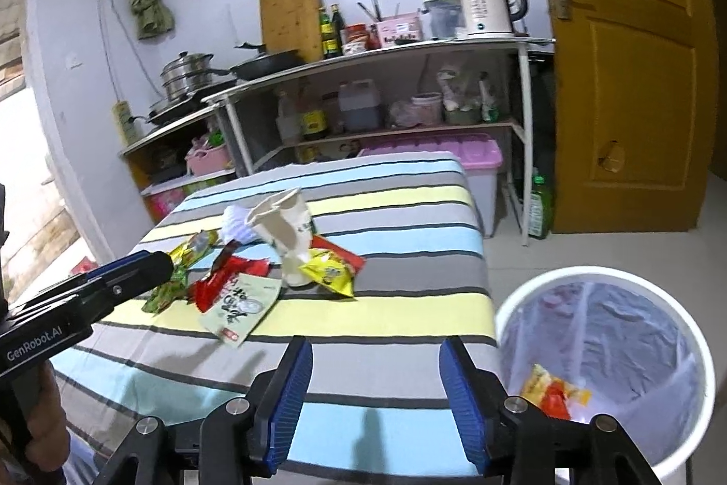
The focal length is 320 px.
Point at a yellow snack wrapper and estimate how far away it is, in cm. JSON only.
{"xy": [324, 266], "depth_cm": 26.8}
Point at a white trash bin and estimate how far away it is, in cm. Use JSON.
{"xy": [601, 329], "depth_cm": 31.1}
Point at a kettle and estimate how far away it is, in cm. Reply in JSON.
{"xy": [485, 4], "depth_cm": 61.0}
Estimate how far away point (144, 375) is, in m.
0.233
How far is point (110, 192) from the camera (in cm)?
108.9
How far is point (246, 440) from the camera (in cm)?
6.6
